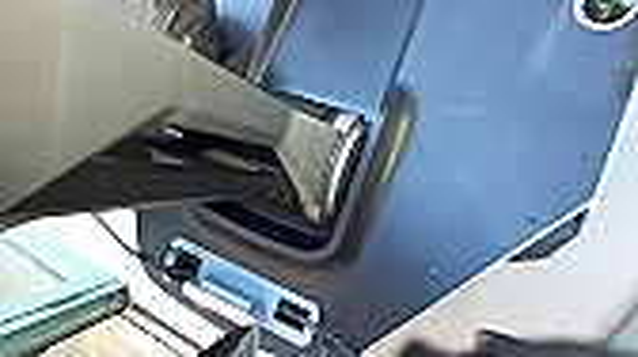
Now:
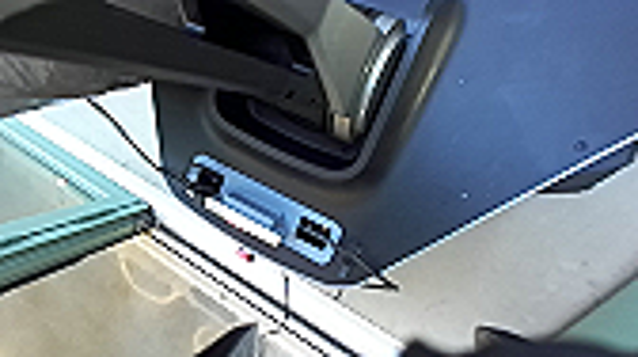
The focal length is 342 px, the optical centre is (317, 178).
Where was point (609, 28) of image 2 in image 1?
[539, 118]
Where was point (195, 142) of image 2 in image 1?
[172, 225]
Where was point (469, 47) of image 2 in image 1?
[423, 135]
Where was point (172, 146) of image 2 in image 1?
[150, 230]
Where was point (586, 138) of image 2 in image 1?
[536, 214]
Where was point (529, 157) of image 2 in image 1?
[488, 232]
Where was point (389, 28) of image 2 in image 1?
[350, 125]
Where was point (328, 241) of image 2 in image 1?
[306, 321]
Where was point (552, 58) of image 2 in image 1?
[495, 144]
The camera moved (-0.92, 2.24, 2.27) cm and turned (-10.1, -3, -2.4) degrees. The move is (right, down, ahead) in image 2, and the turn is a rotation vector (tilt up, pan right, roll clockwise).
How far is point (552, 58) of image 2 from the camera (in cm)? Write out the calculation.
Match in image 1: (495, 144)
Lens distortion: small
Without the rotation = (495, 144) rotated by (10.1, 3, 2.4) degrees = (527, 88)
Shift in y = 88 - 58 = 30 px
Pixels from centre = 88 - 178 = -90 px
Depth = (focal length · move down - pixels from centre · move ahead) / shift = (342 · 2.24 - (-90) · 2.27) / 30 = (766.08 - (-204.3)) / 30 = 970.38 / 30 = 32.3 cm
